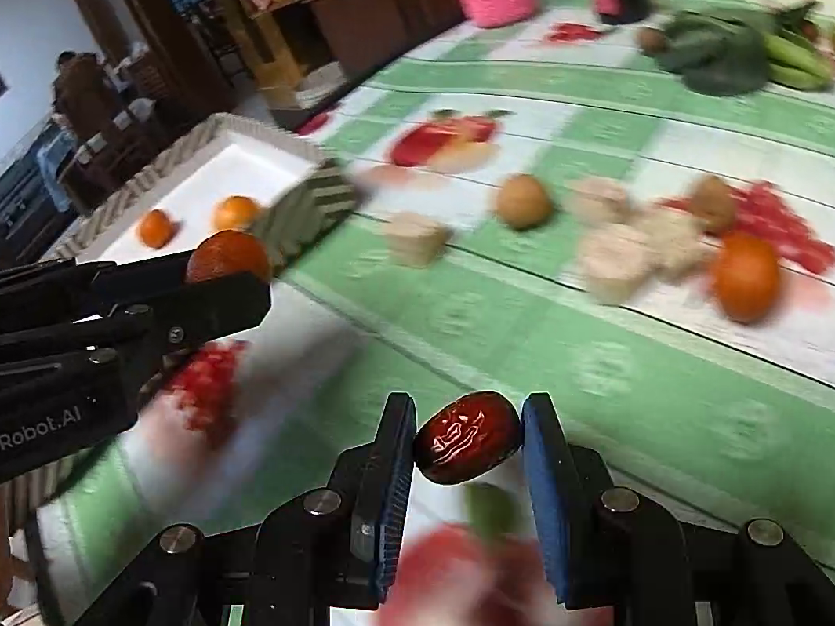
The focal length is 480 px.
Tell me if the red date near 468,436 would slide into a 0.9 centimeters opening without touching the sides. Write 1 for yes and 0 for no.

0

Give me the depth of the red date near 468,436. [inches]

Close to 4.4 inches.

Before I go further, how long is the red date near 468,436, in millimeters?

Roughly 28 millimeters at its longest.

